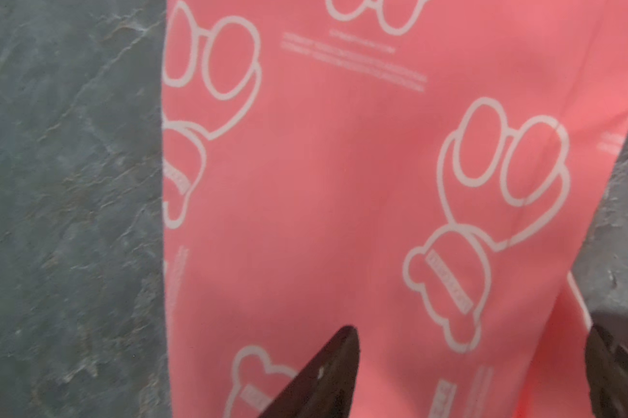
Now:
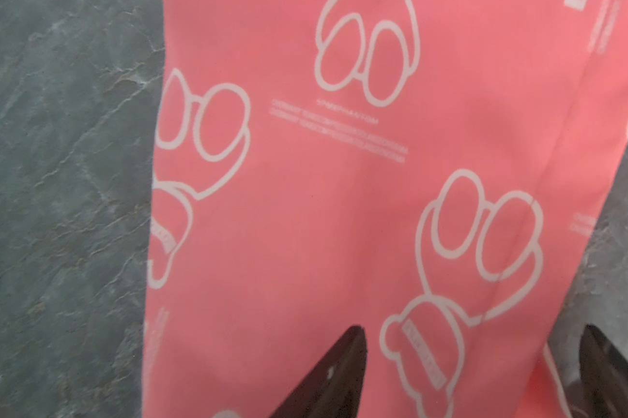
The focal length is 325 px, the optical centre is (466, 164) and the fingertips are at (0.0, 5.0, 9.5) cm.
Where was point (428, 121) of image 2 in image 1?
[446, 51]
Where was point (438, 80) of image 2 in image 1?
[456, 8]
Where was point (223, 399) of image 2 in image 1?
[249, 333]
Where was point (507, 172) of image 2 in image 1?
[530, 98]
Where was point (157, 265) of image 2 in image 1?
[172, 206]
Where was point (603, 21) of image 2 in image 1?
out of view
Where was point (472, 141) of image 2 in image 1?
[493, 67]
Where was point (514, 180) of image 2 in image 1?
[538, 105]
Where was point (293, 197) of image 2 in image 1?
[309, 135]
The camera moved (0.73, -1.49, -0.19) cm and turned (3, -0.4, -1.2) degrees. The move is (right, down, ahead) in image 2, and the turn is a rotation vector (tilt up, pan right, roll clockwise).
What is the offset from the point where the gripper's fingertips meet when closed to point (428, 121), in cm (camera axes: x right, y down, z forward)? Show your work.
Same point in image 1: (446, 51)
Lens distortion: small, but non-square pixels can throw off triangulation
Estimated depth ≈ 10.7 cm
Right of the camera = (x - centre x) * depth / focal length = (428 - 466) * 10.7 / 325 = -1.3 cm
Down from the camera = (y - centre y) * depth / focal length = (121 - 164) * 10.7 / 325 = -1.4 cm
From the fingertips = (right, down, depth) - fingertips = (-1.3, -1.4, 10.7) - (0.0, 5.0, 9.5) = (-1.3, -6.4, 1.2) cm
Between the fingers? no
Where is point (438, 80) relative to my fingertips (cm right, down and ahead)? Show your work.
Same point in image 1: (456, 8)
Lens distortion: small, but non-square pixels can throw off triangulation
Estimated depth ≈ 10.7 cm
Right of the camera ≈ -0.9 cm
Down from the camera ≈ -2.6 cm
From the fingertips = (right, down, depth) - fingertips = (-0.9, -2.6, 10.7) - (0.0, 5.0, 9.5) = (-0.9, -7.6, 1.2) cm
Between the fingers? no
